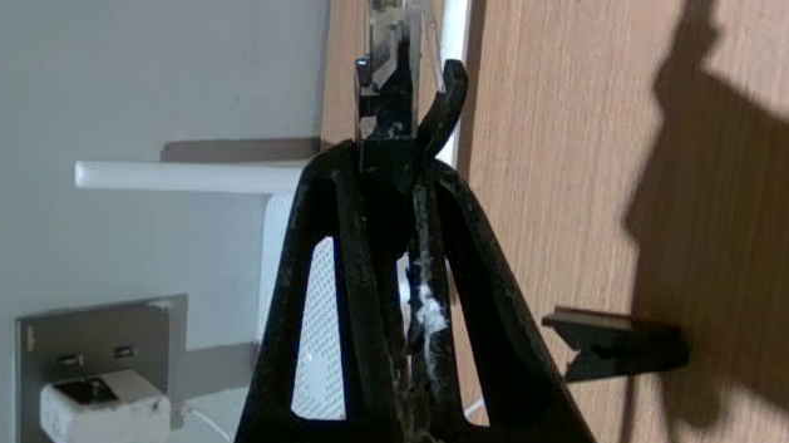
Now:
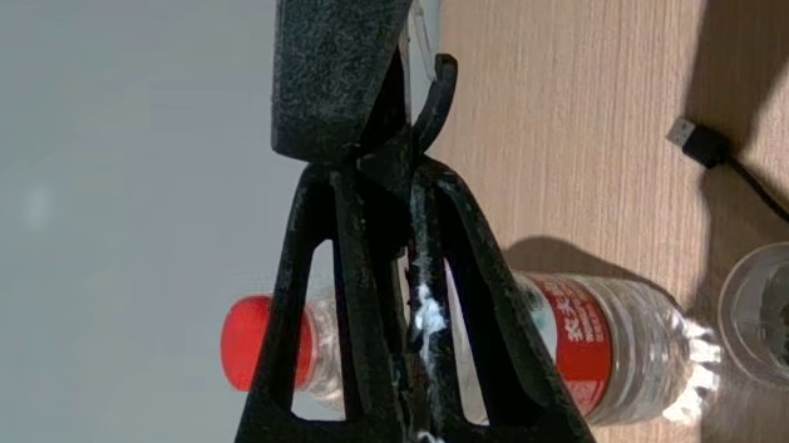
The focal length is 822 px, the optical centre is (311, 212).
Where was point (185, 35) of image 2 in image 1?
out of view
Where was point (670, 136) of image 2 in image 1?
out of view
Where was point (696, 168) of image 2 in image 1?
out of view
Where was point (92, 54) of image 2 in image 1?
out of view
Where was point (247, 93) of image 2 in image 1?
out of view
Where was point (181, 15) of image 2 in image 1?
out of view
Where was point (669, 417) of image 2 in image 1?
out of view
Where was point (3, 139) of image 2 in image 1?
out of view
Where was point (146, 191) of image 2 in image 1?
out of view
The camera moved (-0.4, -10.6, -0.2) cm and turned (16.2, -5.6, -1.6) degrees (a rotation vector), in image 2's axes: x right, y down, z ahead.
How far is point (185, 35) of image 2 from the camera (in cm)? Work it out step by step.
Same point in image 1: out of view, so can't triangulate
Depth ≈ 47.0 cm
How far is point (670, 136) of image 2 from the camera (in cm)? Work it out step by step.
Same point in image 1: out of view, so can't triangulate
Depth ≈ 41.4 cm
